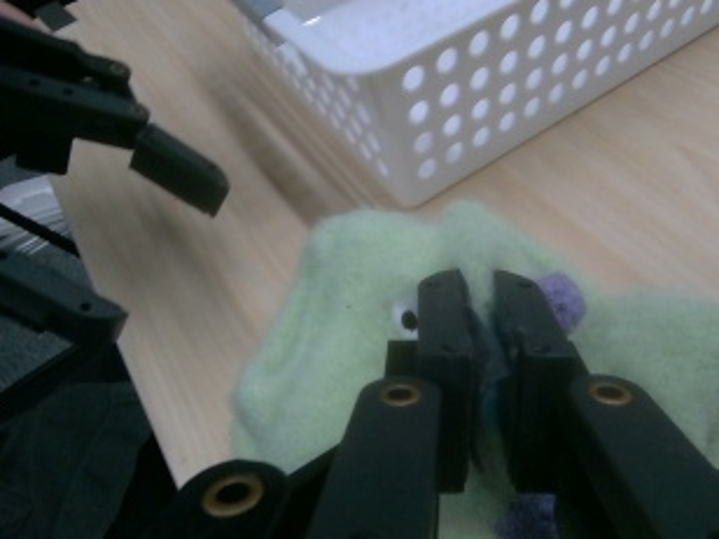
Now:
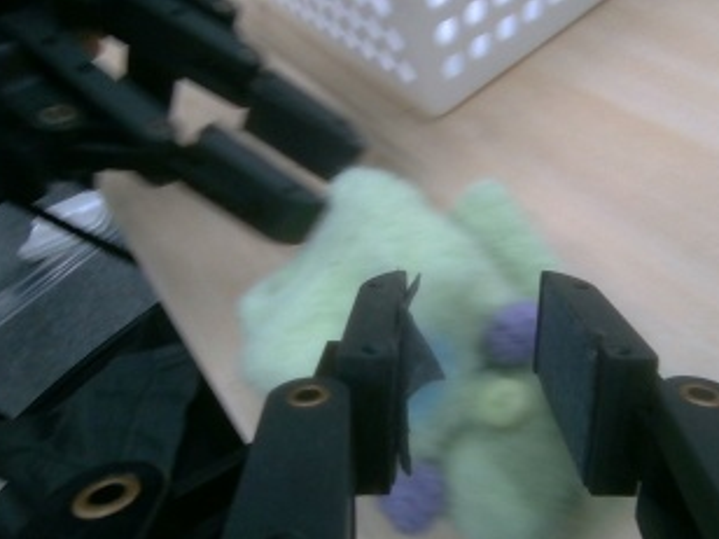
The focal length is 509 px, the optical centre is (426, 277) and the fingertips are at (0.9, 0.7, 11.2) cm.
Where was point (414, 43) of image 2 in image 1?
[388, 150]
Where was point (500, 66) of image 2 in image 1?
[473, 166]
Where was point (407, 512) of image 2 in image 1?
out of view
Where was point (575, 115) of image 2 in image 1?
[536, 225]
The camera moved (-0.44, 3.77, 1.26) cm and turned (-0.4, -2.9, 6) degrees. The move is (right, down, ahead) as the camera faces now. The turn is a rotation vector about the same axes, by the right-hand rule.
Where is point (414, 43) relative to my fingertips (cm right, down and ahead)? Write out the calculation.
In image 1: (388, 150)
Lens distortion: small
Corrected for the turn = (388, 150) rotated by (0.4, 2.9, -6) degrees = (401, 150)
Disparity in y = 150 - 43 = 107 px
Pixels from centre = 150 - 277 = -127 px
Depth = (focal length · move down - pixels from centre · move ahead) / disparity = (509 · 3.77 - (-127) · 1.26) / 107 = (1918.93 - (-160.02)) / 107 = 2078.95 / 107 = 19.4 cm
Right of the camera = (x - centre x) · depth / focal length = (414 - 426) · 19.4 / 509 = -0.5 cm
Down from the camera = (y - centre y) · depth / focal length = (43 - 277) · 19.4 / 509 = -8.9 cm
From the fingertips = (right, down, depth) - fingertips = (-0.5, -8.9, 19.4) - (0.9, 0.7, 11.2) = (-1.4, -9.6, 8.2) cm
Between the fingers? no
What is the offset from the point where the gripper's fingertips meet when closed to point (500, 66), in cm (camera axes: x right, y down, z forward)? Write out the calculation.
In image 1: (473, 166)
Lens distortion: small
Corrected for the turn = (473, 166) rotated by (0.4, 2.9, -6) degrees = (487, 156)
Disparity in y = 156 - 66 = 90 px
Pixels from centre = 156 - 277 = -121 px
Depth = (focal length · move down - pixels from centre · move ahead) / disparity = (509 · 3.77 - (-121) · 1.26) / 90 = (1918.93 - (-152.46)) / 90 = 2071.39 / 90 = 23.0 cm
Right of the camera = (x - centre x) · depth / focal length = (500 - 426) · 23.0 / 509 = 3.3 cm
Down from the camera = (y - centre y) · depth / focal length = (66 - 277) · 23.0 / 509 = -9.5 cm
From the fingertips = (right, down, depth) - fingertips = (3.3, -9.5, 23.0) - (0.9, 0.7, 11.2) = (2.4, -10.2, 11.8) cm
Between the fingers? no
